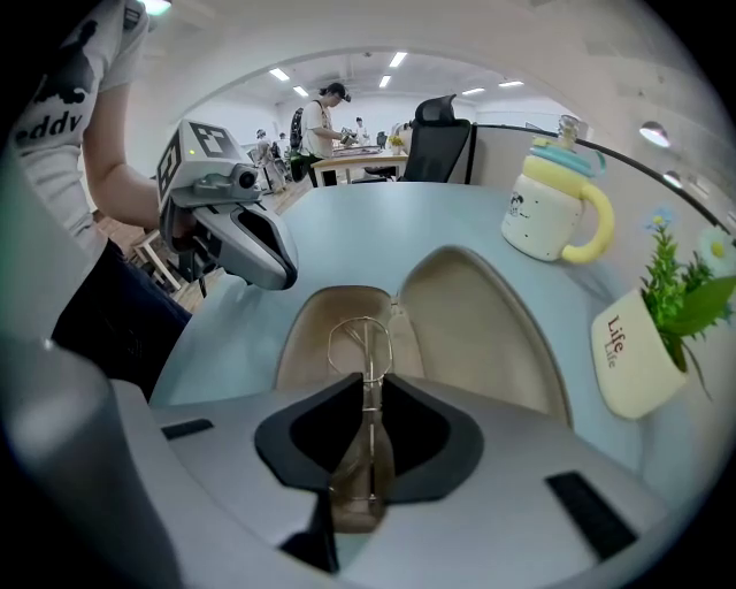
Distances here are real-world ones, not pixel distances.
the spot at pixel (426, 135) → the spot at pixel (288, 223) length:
106 centimeters.
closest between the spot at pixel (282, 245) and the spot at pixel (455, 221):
The spot at pixel (282, 245).
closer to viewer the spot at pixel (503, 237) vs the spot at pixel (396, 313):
The spot at pixel (396, 313).
